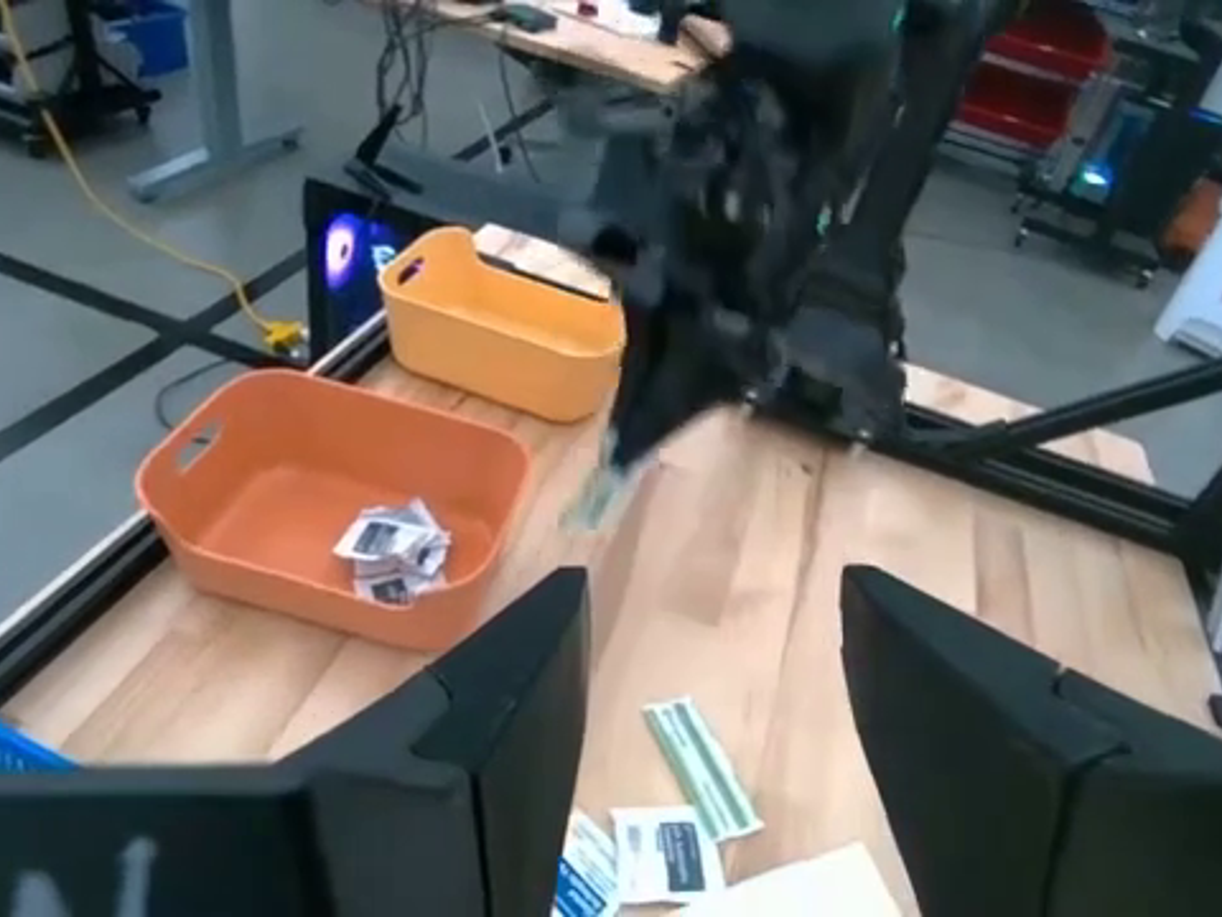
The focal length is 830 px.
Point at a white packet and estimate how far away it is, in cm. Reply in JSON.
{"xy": [670, 867], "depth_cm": 42.7}
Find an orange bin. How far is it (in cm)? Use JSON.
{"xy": [301, 449], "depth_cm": 56.7}
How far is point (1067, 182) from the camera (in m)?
3.612
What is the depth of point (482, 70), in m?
3.437
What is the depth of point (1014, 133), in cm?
397.9
